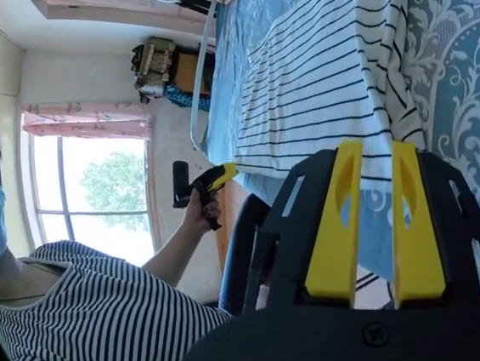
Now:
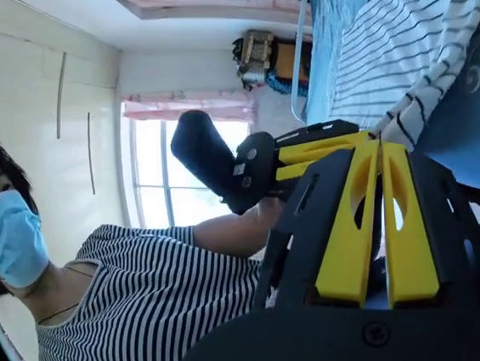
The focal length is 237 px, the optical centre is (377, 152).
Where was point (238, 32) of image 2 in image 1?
[139, 39]
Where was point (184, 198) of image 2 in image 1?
[86, 226]
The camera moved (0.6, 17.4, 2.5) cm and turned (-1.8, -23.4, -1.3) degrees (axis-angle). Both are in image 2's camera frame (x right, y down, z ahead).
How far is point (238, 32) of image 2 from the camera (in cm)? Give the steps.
Same point in image 1: (139, 39)
Lens distortion: too large to triangulate
Estimated depth ≈ 314.1 cm
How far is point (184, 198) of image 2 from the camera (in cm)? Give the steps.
Same point in image 1: (86, 226)
Lens distortion: too large to triangulate
Estimated depth ≈ 404.9 cm
